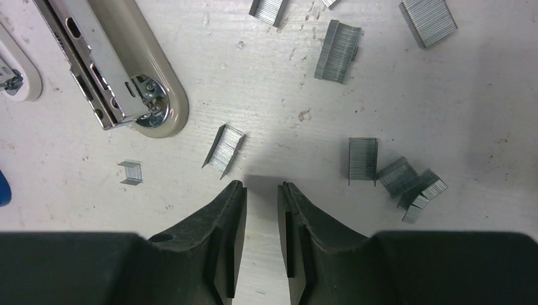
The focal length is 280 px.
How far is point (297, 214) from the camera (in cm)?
9.6
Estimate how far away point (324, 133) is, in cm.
13.6
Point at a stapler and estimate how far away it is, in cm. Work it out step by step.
Location: (124, 75)
Edges: (77, 82), (155, 38)
Size in pixels = √((155 - 77)² + (82 - 38)²) = 90 px
True size ≈ 4.4 cm
Distance from the camera = focal length × true size / size in pixels = 280 × 4.4 / 90 = 13.7 cm
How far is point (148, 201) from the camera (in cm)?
18.0
